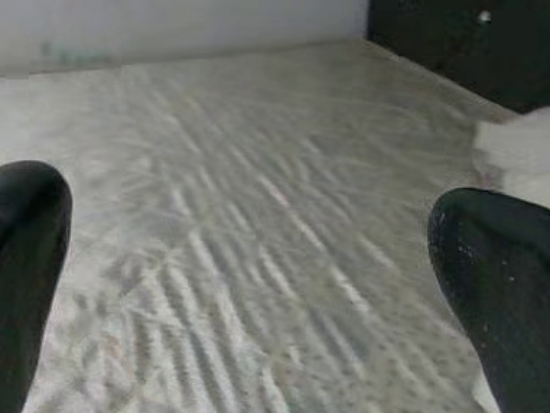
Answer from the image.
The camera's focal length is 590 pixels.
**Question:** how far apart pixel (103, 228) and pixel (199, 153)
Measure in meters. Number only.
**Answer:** 0.253

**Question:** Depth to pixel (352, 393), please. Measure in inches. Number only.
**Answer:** 22.3

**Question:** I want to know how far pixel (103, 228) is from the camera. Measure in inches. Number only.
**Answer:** 30.3

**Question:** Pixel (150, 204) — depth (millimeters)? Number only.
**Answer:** 829

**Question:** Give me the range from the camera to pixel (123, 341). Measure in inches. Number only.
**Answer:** 23.8

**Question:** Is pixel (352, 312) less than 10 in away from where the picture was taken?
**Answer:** nope

